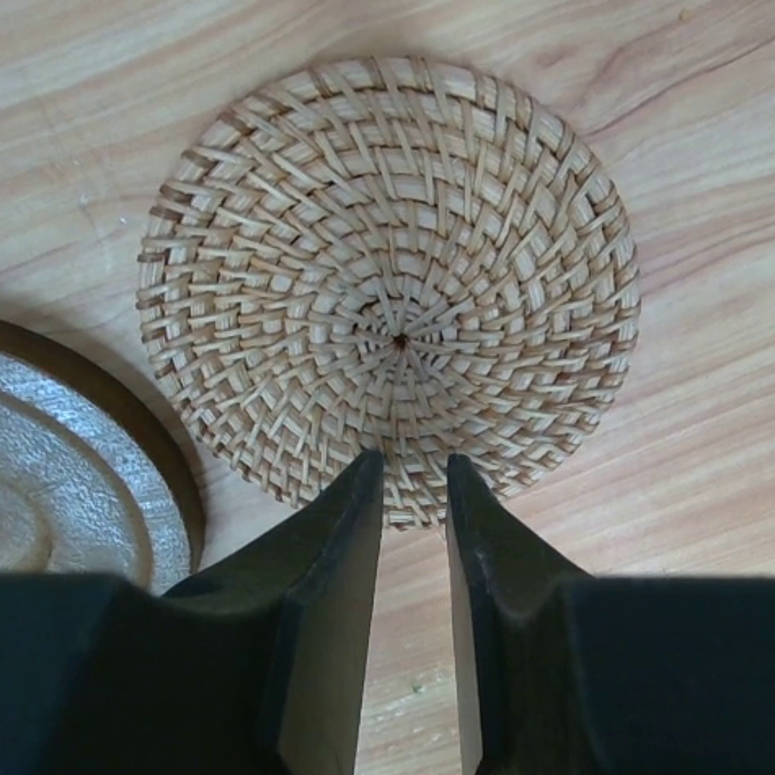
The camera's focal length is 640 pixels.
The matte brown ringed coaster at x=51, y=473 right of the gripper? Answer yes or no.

no

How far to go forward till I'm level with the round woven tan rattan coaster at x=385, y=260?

2.3 centimeters

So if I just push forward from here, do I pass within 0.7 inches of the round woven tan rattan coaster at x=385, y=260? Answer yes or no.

no

